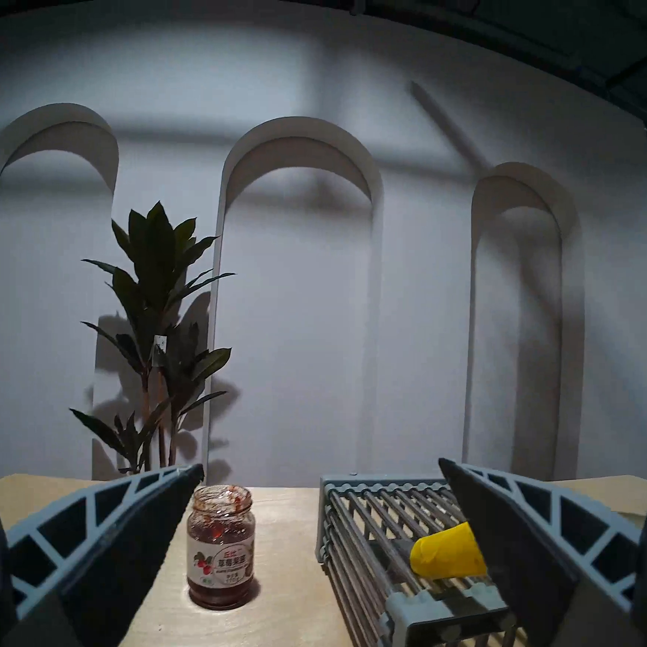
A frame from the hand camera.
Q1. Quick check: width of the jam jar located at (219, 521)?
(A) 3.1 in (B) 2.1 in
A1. (B)

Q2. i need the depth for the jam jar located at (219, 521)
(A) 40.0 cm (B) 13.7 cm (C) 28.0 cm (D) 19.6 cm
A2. (C)

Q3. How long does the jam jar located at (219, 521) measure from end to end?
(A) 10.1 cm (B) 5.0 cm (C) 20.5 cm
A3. (A)

